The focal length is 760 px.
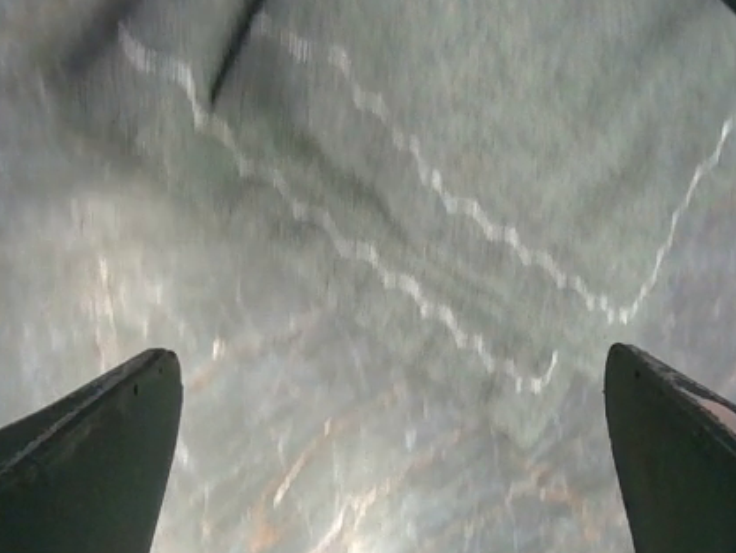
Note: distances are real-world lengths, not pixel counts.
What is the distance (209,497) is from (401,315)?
0.087m

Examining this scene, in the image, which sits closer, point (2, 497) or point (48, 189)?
point (2, 497)

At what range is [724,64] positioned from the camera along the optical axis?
33.9cm

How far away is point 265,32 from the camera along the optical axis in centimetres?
20.6

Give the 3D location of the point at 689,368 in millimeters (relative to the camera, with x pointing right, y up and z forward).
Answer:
(175, -50, 408)

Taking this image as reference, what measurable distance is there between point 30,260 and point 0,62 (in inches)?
1.85

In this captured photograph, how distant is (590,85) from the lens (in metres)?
0.290

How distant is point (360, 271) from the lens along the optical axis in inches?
9.89

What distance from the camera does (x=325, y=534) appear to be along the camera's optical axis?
280 millimetres

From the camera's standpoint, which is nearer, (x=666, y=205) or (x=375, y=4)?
(x=375, y=4)

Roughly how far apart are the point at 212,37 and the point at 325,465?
14.8 centimetres

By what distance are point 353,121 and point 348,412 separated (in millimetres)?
101

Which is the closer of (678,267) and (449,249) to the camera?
(449,249)

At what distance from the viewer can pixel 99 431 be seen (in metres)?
0.109

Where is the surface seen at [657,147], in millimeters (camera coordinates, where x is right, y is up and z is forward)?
(126, 56, 327)

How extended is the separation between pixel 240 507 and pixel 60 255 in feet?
0.350

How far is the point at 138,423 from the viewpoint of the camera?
12.5 cm

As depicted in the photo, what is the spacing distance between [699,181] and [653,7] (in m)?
0.096

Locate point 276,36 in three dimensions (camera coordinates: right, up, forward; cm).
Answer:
(-2.5, 6.5, 20.8)

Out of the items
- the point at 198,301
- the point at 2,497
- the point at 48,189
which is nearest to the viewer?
the point at 2,497

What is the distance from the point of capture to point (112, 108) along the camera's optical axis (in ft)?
0.620

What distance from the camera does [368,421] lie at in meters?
0.274

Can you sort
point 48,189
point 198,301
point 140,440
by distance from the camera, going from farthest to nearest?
point 198,301 > point 48,189 > point 140,440
